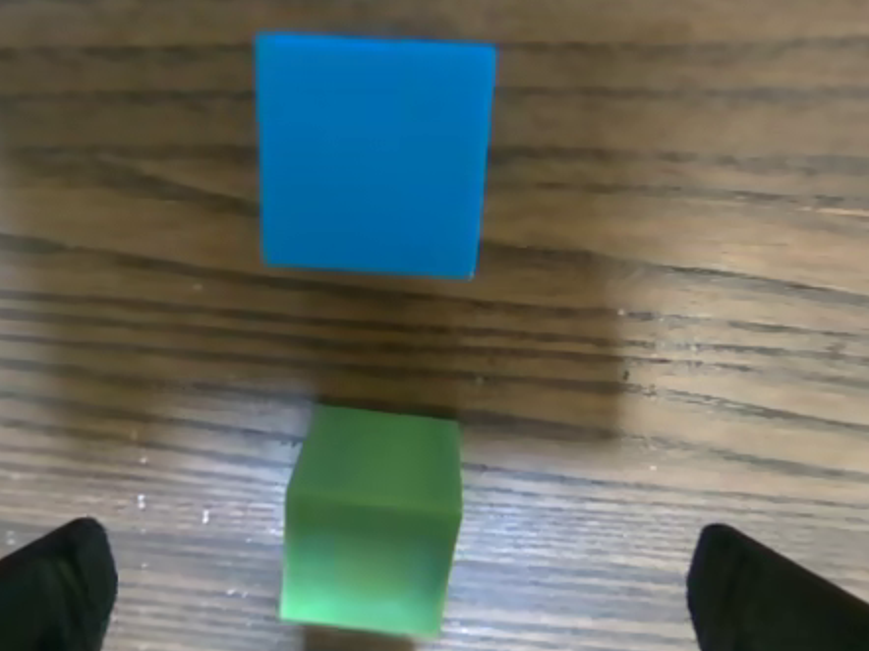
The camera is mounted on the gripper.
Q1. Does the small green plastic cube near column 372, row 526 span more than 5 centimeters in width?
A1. No.

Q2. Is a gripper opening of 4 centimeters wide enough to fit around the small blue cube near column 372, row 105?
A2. Yes.

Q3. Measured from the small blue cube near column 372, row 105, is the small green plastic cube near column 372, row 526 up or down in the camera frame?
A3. down

